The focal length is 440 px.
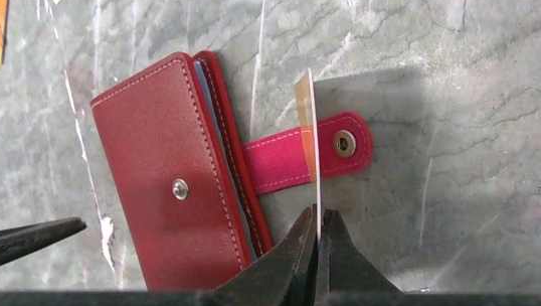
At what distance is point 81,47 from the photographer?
0.808ft

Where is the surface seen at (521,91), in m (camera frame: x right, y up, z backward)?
(0.072, 0.018, -0.116)

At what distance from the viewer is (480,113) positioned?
0.125 m

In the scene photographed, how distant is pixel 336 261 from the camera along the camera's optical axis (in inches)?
3.67

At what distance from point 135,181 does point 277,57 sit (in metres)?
0.091

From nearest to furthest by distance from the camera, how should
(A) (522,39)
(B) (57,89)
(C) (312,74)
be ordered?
(A) (522,39)
(C) (312,74)
(B) (57,89)

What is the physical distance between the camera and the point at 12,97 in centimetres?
30.2

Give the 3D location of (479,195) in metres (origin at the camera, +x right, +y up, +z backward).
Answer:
(0.065, -0.013, -0.128)

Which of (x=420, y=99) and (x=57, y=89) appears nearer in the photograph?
(x=420, y=99)

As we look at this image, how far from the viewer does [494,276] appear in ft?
0.424

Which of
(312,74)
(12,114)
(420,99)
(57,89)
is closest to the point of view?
(420,99)

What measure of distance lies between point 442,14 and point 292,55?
5.8cm

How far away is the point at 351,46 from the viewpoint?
0.148 m

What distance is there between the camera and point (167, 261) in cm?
20.8

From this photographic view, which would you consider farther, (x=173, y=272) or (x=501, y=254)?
(x=173, y=272)

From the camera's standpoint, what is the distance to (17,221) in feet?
1.086

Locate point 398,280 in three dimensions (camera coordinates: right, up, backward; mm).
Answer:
(46, -46, -151)

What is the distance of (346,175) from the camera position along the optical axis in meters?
0.158

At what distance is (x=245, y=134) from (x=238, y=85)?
0.066ft

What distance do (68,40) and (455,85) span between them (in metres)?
0.208

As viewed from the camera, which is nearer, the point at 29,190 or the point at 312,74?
the point at 312,74

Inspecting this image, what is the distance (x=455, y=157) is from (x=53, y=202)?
0.831 feet

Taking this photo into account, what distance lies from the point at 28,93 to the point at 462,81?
0.259 metres
